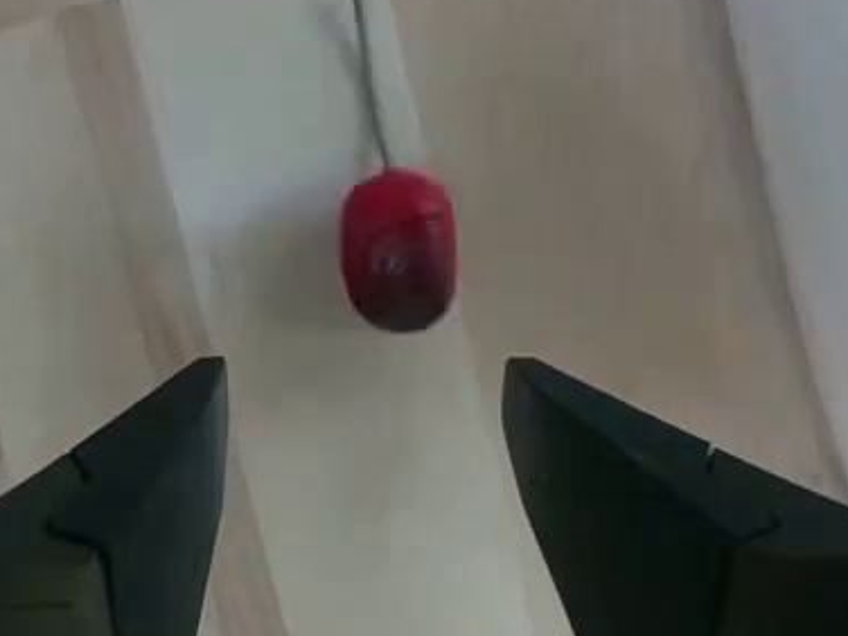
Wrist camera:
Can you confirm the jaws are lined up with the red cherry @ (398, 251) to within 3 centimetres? yes
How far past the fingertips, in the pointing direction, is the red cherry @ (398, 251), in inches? 0.3 inches
